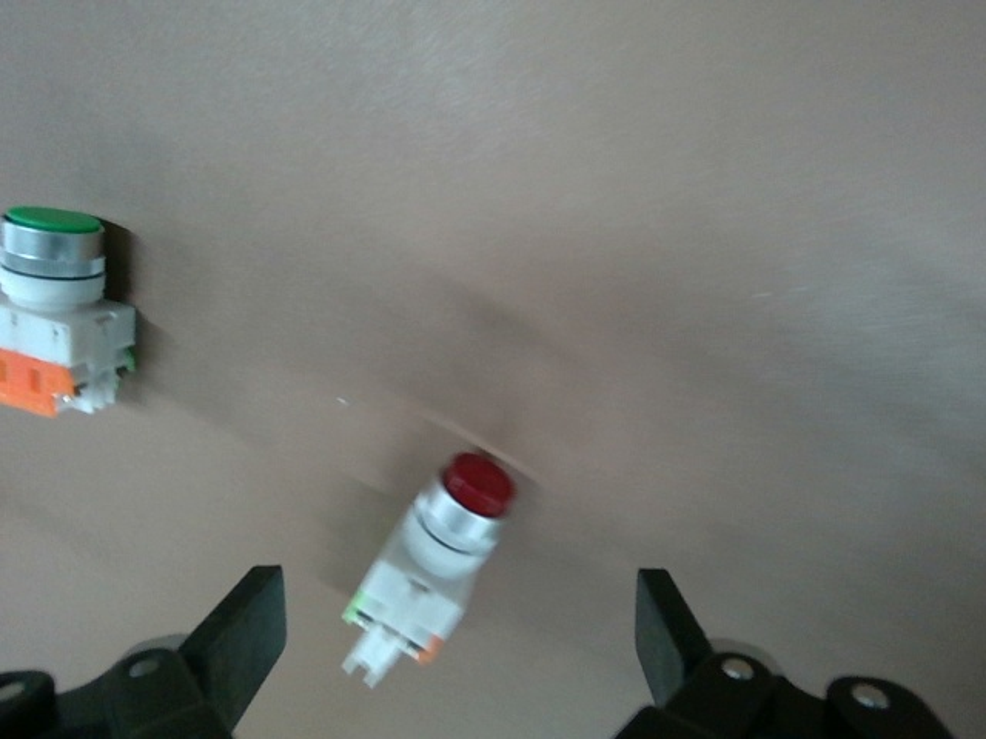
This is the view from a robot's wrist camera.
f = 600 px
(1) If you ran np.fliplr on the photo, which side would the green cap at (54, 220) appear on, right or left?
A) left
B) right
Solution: B
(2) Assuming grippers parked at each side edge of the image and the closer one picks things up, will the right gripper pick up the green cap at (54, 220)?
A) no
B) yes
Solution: A
